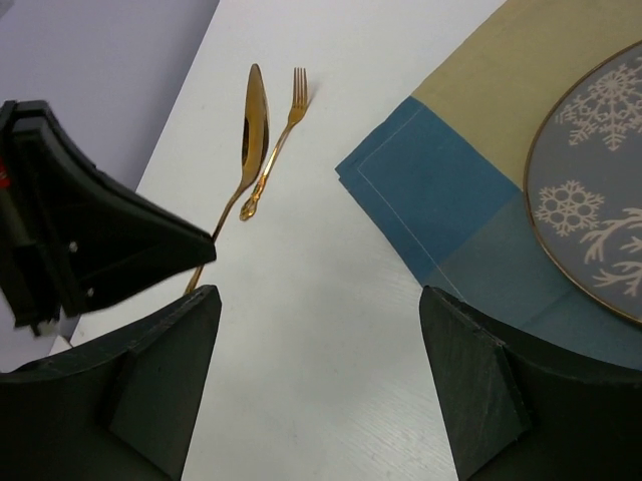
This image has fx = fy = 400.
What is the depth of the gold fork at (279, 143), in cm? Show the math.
Physical span ≈ 19.3 cm
Opposite edges: (252, 215), (306, 75)
Span in the image = √((306 − 252)² + (215 − 75)²) = 150 px
Distance = focal length × physical span / span in the image = 400 × 19.3 / 150 = 51.5 cm
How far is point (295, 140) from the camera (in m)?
0.489
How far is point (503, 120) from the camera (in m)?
0.337
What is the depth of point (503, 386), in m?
0.079
